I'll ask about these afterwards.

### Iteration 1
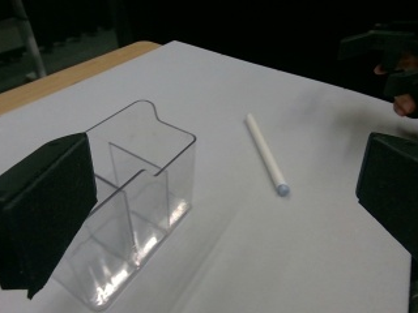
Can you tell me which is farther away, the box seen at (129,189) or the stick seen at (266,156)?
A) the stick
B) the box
A
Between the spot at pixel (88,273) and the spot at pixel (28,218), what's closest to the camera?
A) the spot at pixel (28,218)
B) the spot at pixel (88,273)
A

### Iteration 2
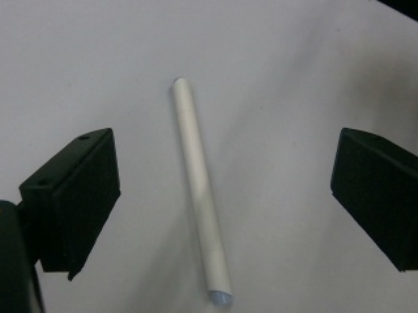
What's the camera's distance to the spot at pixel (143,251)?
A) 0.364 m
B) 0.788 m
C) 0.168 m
C
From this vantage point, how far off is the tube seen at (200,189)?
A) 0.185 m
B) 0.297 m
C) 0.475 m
A
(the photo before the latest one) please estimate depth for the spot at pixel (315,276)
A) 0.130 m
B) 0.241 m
B
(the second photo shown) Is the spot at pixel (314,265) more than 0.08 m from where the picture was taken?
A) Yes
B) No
A
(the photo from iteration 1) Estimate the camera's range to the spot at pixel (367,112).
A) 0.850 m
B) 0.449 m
B
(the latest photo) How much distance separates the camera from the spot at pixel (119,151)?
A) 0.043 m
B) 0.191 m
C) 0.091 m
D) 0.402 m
B
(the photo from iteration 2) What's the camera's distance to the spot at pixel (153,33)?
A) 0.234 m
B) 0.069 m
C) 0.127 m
A
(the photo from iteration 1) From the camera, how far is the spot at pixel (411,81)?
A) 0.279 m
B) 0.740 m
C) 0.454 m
A
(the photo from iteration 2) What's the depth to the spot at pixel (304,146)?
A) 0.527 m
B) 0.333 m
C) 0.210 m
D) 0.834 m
C
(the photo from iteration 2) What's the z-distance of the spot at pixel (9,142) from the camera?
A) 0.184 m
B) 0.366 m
A
